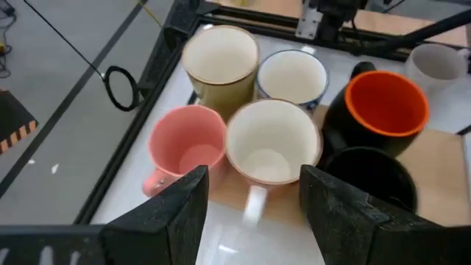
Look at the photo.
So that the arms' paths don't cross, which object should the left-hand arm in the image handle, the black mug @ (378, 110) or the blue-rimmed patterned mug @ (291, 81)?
The blue-rimmed patterned mug.
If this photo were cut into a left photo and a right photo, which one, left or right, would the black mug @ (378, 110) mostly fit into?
Right.
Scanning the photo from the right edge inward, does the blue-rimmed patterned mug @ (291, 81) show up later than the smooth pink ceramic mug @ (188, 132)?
No.
